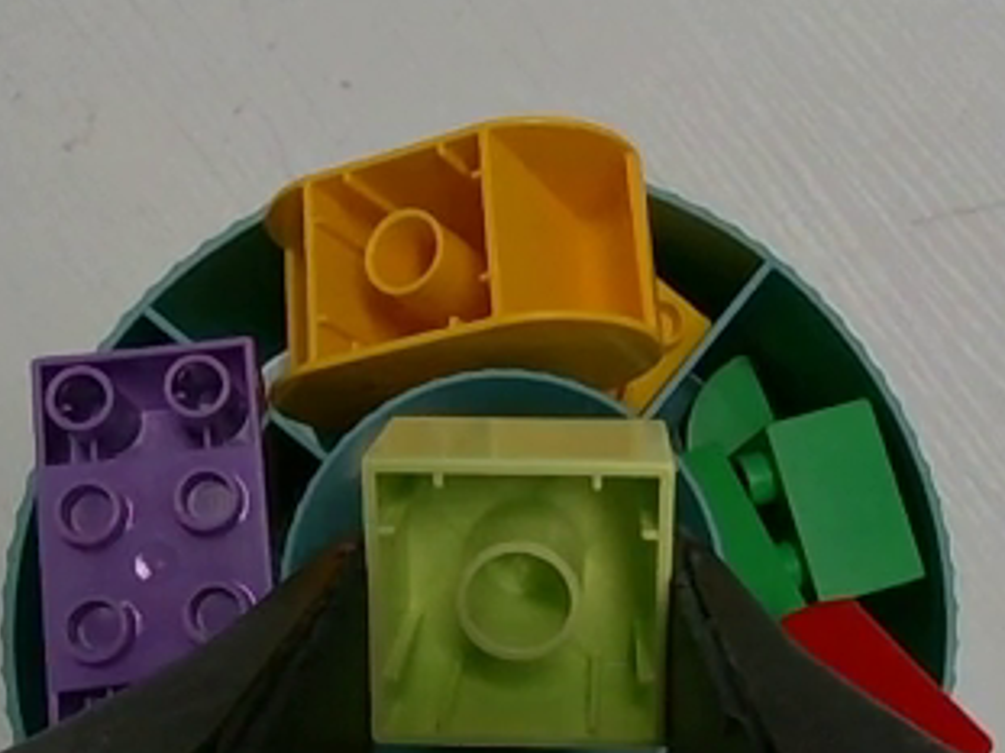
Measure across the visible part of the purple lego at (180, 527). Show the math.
True span ≈ 3.2 cm
Opposite edges: (37, 535), (266, 523)
Span in the image = √((266 - 37)² + (535 - 523)²) = 229 px
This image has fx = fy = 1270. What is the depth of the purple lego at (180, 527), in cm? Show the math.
Depth = focal length · true span / span in the image = 1270 · 3.2 / 229 = 17.7 cm
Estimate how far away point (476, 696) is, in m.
0.138
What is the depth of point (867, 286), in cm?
31.8
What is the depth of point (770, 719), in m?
0.092
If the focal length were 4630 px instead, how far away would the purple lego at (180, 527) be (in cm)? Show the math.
Depth = focal length · true span / span in the image = 4630 · 3.2 / 229 = 64.7 cm
